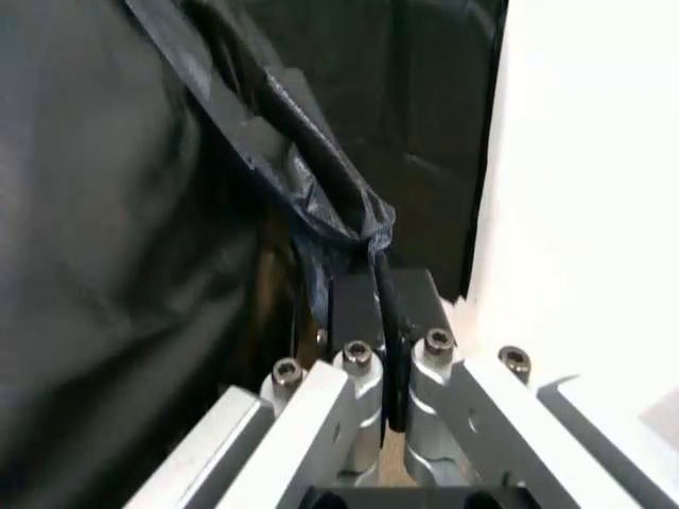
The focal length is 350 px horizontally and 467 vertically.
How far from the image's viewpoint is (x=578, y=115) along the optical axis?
0.32m

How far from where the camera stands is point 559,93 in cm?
31.9

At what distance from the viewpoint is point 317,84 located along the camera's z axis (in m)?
0.38

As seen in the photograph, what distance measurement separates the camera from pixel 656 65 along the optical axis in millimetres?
284

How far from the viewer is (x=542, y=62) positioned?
315 mm

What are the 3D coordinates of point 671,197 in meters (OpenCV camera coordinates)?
(0.311, -0.041, 0.315)

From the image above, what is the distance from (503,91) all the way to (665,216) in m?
0.18

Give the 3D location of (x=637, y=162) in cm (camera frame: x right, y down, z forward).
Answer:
(28.0, -6.6, 31.5)

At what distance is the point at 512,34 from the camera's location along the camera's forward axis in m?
0.32

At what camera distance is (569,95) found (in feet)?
1.04

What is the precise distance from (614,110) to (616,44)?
0.04 metres

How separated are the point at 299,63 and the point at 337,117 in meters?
0.06

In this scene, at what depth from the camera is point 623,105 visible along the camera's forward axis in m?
0.30

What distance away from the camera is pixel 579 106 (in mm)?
316

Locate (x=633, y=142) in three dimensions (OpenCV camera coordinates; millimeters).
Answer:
(272, -78, 310)

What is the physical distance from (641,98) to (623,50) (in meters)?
0.04
